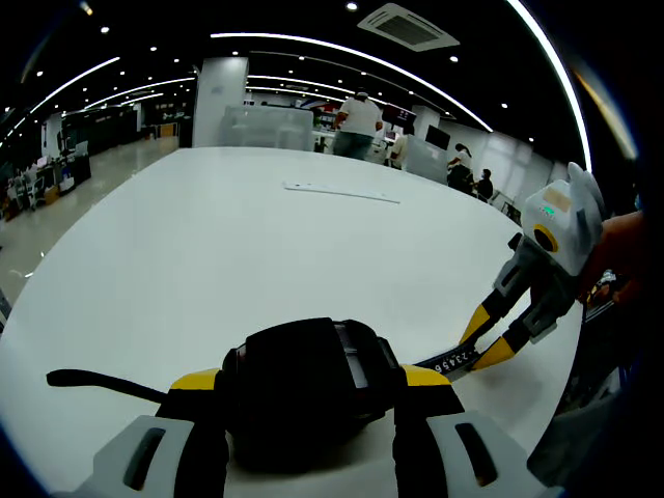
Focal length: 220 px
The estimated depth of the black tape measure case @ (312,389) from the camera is 7.1 centimeters.
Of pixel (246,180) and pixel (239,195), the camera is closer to pixel (239,195).
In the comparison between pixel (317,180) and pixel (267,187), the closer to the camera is pixel (267,187).
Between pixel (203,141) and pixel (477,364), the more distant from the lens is pixel (203,141).
